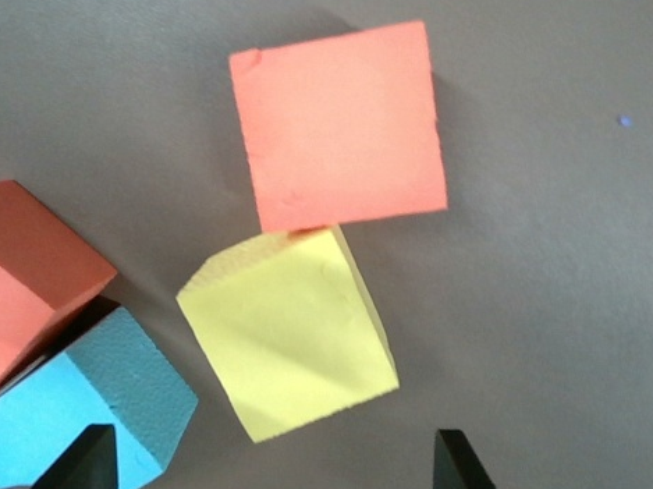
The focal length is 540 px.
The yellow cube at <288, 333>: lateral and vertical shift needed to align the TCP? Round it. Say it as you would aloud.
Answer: Zero centimetres right; three centimetres up.
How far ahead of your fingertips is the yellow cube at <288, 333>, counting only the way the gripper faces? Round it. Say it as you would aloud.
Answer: Three centimetres.
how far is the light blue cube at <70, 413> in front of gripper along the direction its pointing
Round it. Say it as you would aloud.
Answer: Three centimetres.
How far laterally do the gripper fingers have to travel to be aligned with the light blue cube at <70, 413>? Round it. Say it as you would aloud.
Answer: Eight centimetres left.
